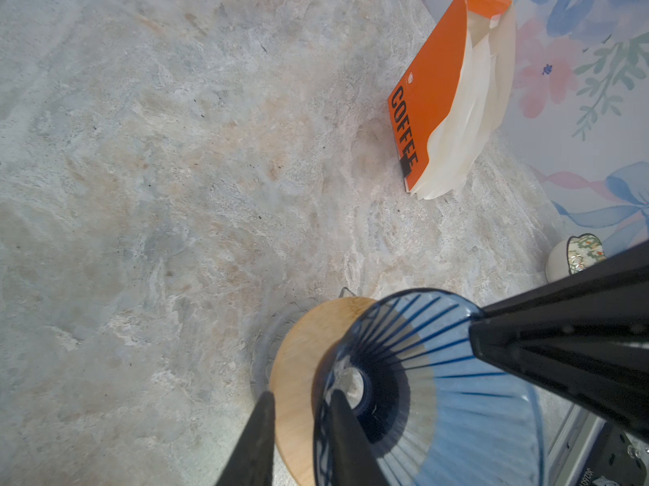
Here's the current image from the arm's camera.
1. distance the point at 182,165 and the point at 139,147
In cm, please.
3.8
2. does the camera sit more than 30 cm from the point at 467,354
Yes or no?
no
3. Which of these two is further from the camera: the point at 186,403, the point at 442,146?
point at 442,146
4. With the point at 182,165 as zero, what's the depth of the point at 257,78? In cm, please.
5.6
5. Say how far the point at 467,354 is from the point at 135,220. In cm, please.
25.1
